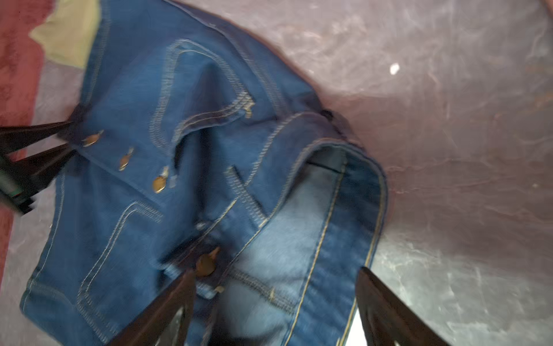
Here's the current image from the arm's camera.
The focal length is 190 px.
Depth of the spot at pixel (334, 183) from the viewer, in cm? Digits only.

16.1

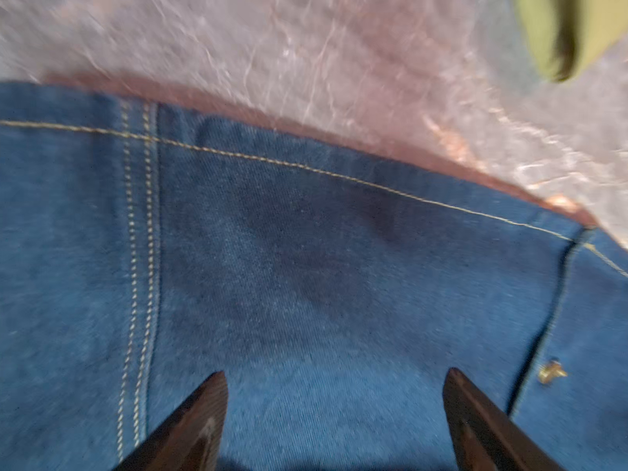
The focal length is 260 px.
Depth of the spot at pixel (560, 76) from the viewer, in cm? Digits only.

13.0

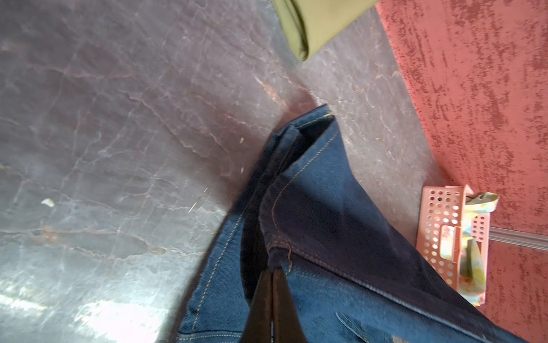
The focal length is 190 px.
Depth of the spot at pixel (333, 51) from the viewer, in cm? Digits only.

28.3

